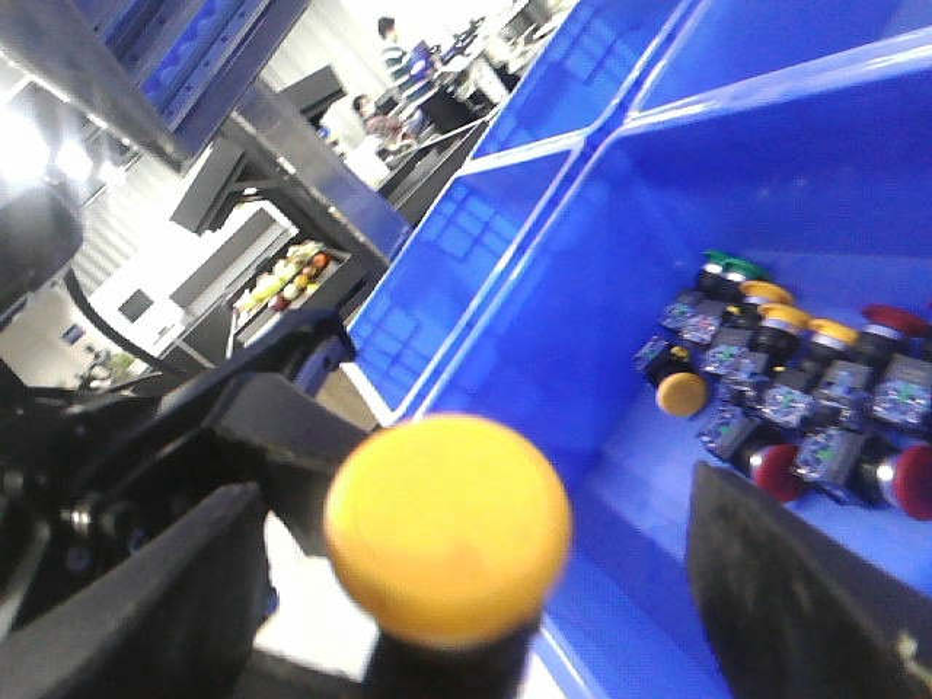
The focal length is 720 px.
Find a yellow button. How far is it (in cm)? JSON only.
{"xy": [447, 523], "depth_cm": 10.3}
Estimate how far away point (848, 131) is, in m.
0.402
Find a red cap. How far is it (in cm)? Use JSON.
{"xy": [913, 465], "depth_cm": 36.2}
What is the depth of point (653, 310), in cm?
62.5
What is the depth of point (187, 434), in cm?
16.9
